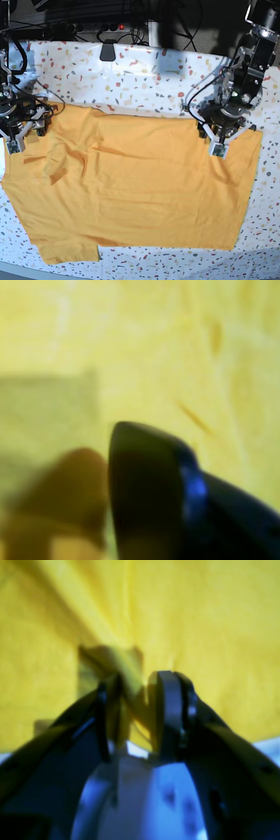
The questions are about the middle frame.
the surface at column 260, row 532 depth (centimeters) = 8
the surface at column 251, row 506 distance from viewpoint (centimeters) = 9
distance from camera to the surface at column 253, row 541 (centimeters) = 8
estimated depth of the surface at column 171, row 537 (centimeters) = 9
